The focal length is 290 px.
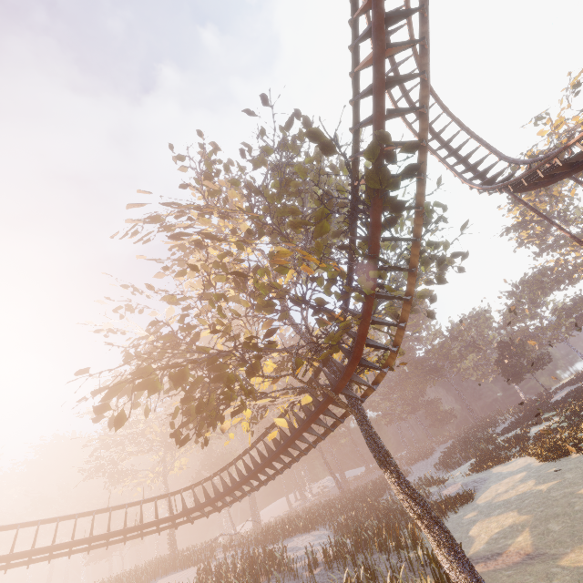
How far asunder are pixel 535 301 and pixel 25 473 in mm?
112597

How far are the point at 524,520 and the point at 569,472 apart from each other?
457 cm

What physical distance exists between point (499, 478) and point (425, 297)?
17.4m

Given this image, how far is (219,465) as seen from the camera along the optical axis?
149ft

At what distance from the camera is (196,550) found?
104 feet

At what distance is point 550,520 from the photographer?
11641 mm

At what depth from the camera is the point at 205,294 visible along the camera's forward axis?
11836 millimetres

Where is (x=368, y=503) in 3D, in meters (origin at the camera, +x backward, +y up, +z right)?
(-30.52, -22.17, 8.06)

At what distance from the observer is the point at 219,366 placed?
9336mm

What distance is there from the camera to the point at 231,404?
9.43 m

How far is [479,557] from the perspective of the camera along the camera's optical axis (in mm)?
11406

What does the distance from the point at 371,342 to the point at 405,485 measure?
4974 millimetres

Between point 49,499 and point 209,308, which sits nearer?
point 209,308

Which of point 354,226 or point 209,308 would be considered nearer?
point 354,226

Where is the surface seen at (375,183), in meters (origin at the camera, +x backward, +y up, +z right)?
(-8.16, 3.02, 2.36)

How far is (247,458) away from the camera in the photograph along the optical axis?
52.9m

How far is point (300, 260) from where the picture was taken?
11672mm

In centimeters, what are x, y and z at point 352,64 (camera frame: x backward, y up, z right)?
(-962, 750, 203)

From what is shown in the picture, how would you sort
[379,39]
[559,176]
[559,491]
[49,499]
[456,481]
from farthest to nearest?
1. [49,499]
2. [456,481]
3. [559,491]
4. [559,176]
5. [379,39]

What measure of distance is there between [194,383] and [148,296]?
4252mm

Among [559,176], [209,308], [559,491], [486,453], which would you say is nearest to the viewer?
[209,308]

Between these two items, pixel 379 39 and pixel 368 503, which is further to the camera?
pixel 368 503

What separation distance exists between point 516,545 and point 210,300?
1481cm
